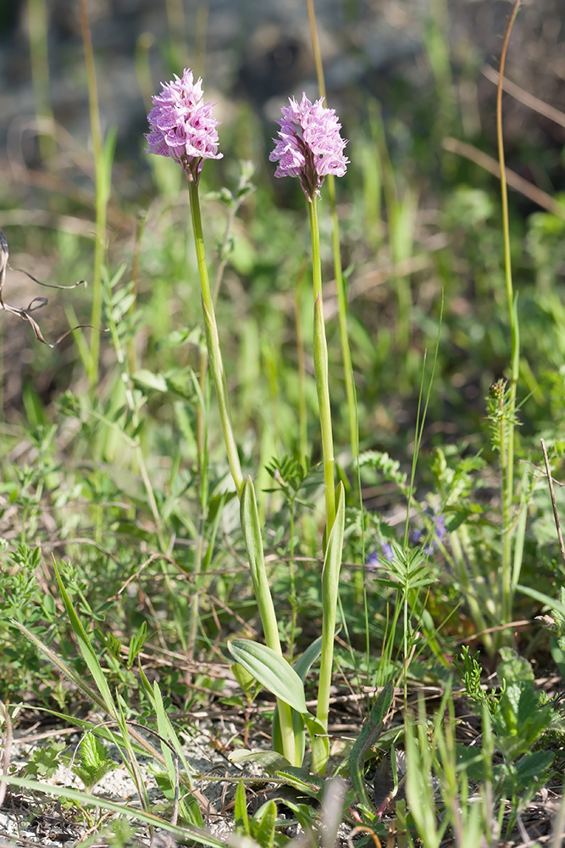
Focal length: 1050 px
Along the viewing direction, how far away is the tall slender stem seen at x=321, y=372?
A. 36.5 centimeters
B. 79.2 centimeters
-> A
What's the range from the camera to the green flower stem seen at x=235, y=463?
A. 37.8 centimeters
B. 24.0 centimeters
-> A
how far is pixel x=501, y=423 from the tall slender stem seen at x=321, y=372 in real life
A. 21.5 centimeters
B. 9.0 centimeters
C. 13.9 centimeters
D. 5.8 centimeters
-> B
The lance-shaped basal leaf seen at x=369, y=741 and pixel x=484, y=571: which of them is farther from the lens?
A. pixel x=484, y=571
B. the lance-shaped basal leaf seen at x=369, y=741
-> A
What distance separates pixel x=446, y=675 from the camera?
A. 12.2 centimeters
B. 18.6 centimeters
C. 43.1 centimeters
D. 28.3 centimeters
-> C
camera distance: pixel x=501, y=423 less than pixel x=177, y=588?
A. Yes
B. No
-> A
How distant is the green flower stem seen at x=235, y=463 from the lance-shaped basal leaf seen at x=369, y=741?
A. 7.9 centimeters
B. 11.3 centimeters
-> B
